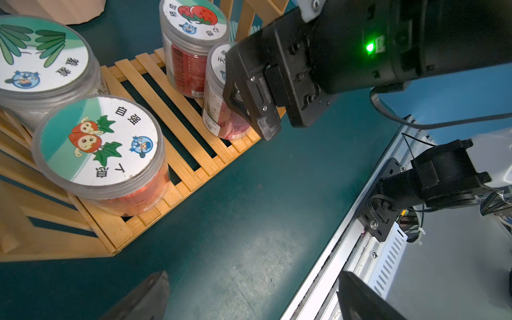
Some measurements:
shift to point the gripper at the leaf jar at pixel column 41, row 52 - left 0.169 m, up 0.105 m
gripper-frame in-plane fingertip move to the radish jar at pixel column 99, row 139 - left 0.116 m, up 0.049 m
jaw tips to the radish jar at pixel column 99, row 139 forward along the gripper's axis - 0.071 m
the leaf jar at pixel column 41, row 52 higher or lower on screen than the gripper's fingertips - higher
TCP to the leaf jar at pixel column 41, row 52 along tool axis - 0.108 m
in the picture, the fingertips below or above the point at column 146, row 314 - above
